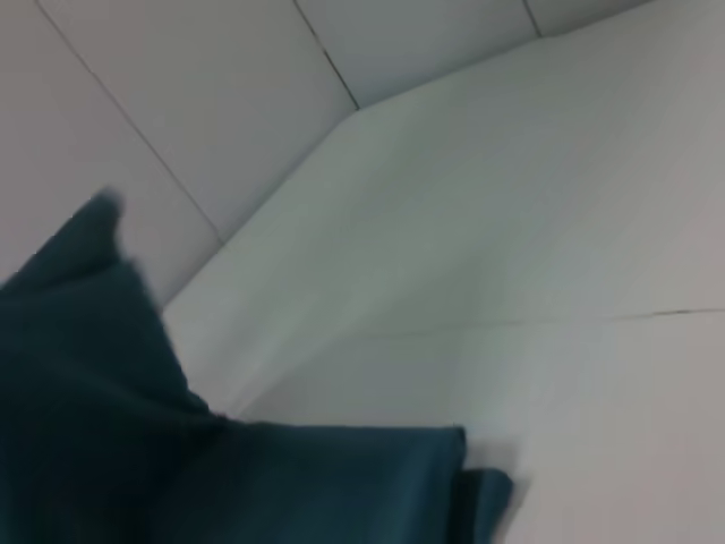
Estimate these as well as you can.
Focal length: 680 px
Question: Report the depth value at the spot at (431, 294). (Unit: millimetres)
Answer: 580 millimetres

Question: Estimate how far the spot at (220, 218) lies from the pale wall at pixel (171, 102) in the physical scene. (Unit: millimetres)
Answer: 179 millimetres

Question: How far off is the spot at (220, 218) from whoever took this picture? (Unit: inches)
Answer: 41.0 inches

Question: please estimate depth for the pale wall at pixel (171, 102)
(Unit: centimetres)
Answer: 99.3 centimetres

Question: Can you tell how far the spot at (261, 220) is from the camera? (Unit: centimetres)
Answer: 102.1 centimetres

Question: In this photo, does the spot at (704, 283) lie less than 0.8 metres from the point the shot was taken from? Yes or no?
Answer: yes

